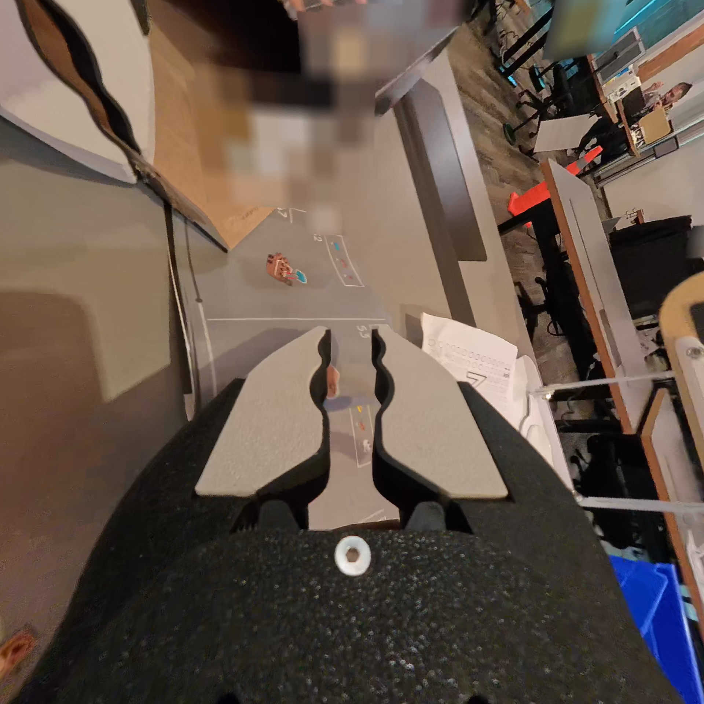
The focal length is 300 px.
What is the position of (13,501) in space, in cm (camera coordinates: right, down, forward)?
(-13.1, 5.8, 11.4)

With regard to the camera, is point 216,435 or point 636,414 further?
point 636,414

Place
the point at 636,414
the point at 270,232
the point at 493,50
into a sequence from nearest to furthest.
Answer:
the point at 270,232 → the point at 636,414 → the point at 493,50

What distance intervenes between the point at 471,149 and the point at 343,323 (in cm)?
43.5

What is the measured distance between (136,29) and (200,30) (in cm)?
12.9

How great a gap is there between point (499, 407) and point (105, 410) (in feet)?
1.14

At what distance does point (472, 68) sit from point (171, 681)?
4278 mm

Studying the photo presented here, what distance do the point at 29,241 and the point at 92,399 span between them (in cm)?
7.6

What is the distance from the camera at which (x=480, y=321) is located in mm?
366

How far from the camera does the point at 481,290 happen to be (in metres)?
0.38

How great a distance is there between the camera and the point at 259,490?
0.06 meters

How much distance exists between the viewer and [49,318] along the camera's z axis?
13.1 centimetres

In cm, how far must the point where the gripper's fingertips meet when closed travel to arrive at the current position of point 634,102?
579.5

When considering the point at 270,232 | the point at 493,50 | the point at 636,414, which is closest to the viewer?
the point at 270,232

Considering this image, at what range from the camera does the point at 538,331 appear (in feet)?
8.69

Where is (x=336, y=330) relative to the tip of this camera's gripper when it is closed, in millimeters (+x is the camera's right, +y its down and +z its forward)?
(-9, -3, 34)

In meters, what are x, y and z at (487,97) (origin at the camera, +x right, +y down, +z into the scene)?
(1.393, -2.626, 3.046)

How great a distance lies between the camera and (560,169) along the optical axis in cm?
135.2

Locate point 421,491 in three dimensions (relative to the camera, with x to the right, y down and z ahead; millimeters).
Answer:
(16, 31, 66)

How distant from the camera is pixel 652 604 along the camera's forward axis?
0.756 feet

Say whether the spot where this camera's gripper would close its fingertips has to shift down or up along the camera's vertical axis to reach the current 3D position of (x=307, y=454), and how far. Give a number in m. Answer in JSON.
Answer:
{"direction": "down", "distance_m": 0.034}

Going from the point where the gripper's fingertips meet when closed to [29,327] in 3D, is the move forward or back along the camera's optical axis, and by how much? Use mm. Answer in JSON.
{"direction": "back", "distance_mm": 18}

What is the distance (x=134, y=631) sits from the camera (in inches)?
1.63

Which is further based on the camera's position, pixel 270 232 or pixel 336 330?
pixel 270 232

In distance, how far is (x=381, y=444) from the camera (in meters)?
0.07

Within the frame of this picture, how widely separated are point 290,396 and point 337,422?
0.408 ft

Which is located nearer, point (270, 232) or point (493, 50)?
point (270, 232)
